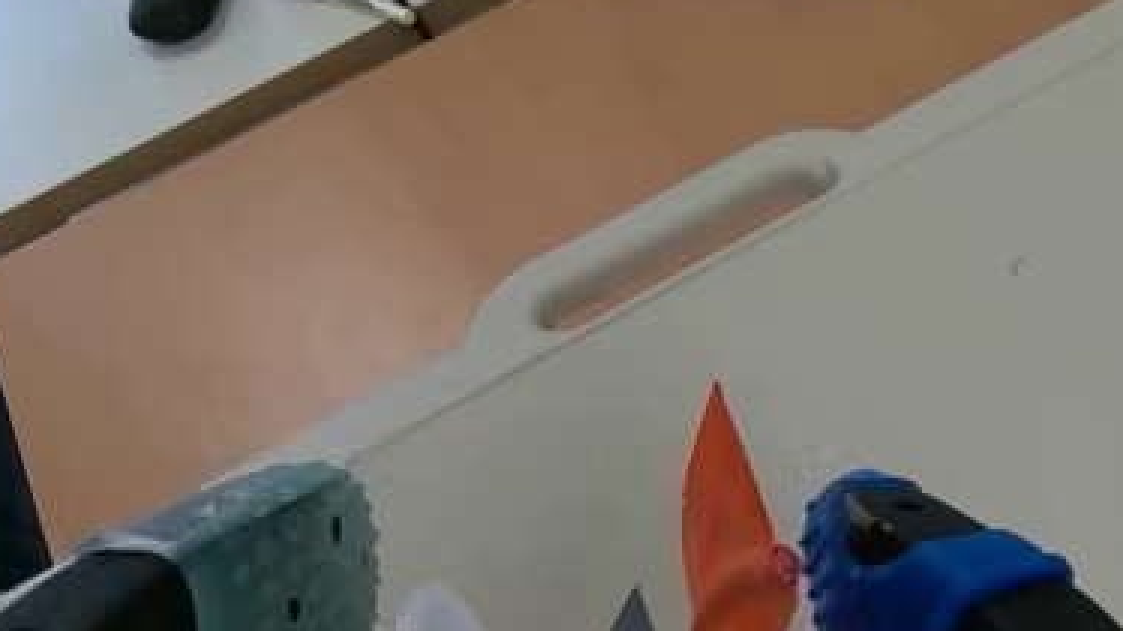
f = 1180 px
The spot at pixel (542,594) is 0.00 m above the tabletop.
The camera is 0.26 m above the tabletop.
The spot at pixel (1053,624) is 0.16 m above the tabletop.
